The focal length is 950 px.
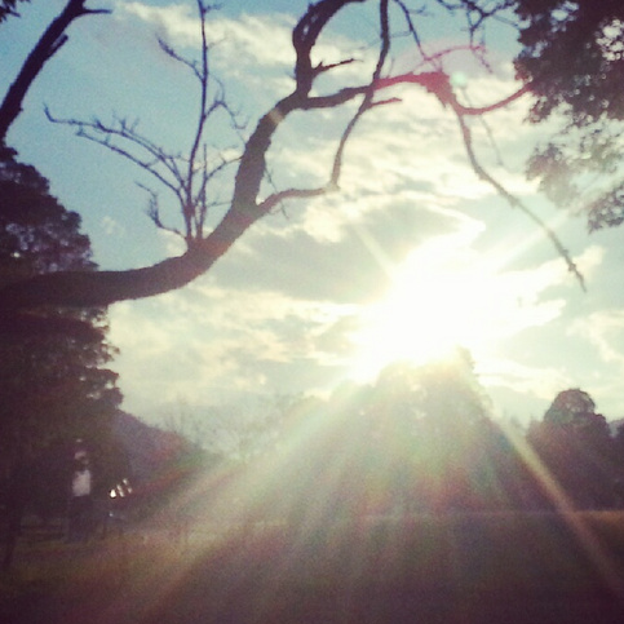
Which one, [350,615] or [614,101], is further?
[350,615]

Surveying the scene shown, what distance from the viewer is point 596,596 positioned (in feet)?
96.6

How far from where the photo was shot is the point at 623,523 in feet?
146

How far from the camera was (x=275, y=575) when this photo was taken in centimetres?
3206

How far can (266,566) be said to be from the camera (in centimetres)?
3388

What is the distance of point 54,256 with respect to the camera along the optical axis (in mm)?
30182

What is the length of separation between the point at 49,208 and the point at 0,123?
24.4 meters

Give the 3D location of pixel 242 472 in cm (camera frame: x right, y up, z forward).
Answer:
(-452, -989, 6069)

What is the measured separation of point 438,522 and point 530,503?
27088 millimetres

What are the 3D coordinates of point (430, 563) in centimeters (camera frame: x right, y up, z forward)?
(404, -874, 3507)

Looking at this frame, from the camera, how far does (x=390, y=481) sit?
59.8 metres

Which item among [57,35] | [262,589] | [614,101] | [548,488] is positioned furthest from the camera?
[548,488]

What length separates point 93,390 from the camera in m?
32.1

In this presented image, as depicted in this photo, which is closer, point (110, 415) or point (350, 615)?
point (350, 615)

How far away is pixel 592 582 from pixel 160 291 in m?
28.6

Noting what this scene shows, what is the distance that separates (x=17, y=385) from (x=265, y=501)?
30.6 meters

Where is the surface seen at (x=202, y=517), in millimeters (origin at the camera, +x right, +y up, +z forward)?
(-6985, -12643, 60397)

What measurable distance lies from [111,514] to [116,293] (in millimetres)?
68102

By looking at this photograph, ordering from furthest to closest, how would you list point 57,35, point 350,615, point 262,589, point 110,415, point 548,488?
point 548,488, point 110,415, point 262,589, point 350,615, point 57,35

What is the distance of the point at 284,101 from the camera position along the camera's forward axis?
747cm

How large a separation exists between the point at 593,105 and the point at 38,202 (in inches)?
794

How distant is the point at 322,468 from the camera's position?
5428 centimetres

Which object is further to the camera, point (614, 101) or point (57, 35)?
point (614, 101)
